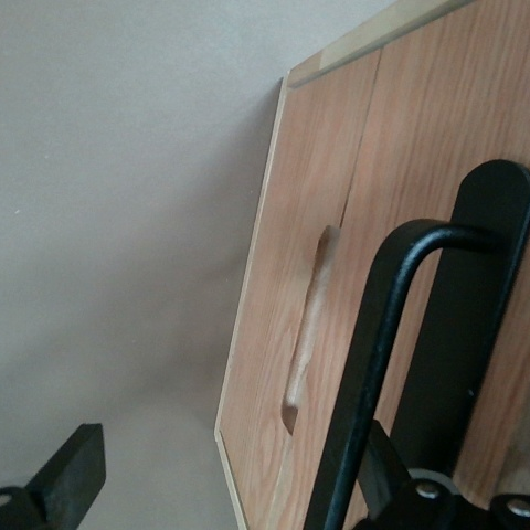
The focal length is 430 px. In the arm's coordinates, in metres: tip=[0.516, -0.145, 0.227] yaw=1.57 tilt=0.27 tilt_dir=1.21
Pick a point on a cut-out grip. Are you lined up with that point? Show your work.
Cut-out grip: at (305, 331)
Where the gripper would land: (179, 269)
Gap right in the picture ≈ 0.059 m
Gap up in the picture ≈ -0.004 m
Picture right, in the arm's axes = (cos(yaw), sin(yaw)) = (cos(1.57), sin(1.57)) = (0.001, 1.000)
Picture up, in the arm's axes = (-sin(yaw), cos(yaw)) = (-1.000, 0.001)
Move = gap right × picture right + gap up × picture up = 0.059 × (0.001, 1.000) + (-0.004) × (-1.000, 0.001) = (0.004, 0.059) m
Target = tip + move = (0.516, -0.145) + (0.004, 0.059) = (0.520, -0.086) m
Length of the move = √(0.004² + 0.059²) = 0.059 m
Lined up (within 0.02 m)? 0.059 ≥ 0.02, so no
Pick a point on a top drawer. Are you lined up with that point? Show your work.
Top drawer: at (433, 122)
Where the gripper would land: (179, 269)
Gap right in the picture ≈ 0.082 m
Gap up in the picture ≈ 0.104 m
Picture right, in the arm's axes = (cos(yaw), sin(yaw)) = (cos(1.57), sin(1.57)) = (0.001, 1.000)
Picture up, in the arm's axes = (-sin(yaw), cos(yaw)) = (-1.000, 0.001)
Move = gap right × picture right + gap up × picture up = 0.082 × (0.001, 1.000) + 0.104 × (-1.000, 0.001) = (-0.104, 0.082) m
Target = tip + move = (0.516, -0.145) + (-0.104, 0.082) = (0.412, -0.063) m
Length of the move = √((-0.104)² + 0.082²) = 0.132 m
Lined up (within 0.02 m)? 0.132 ≥ 0.02, so no
